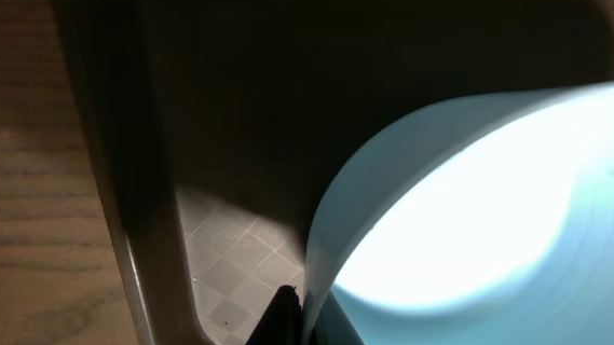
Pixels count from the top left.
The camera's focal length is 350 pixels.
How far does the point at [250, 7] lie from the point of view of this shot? 3.5 in.
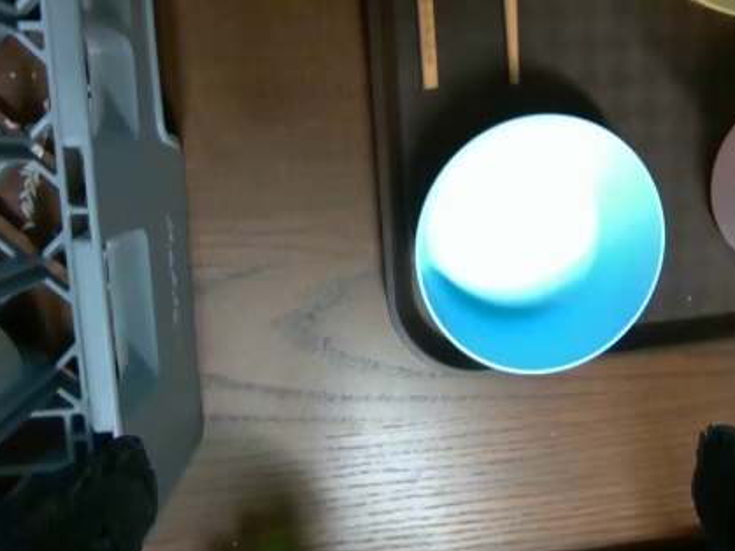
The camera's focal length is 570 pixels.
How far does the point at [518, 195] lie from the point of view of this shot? 11.4 in.
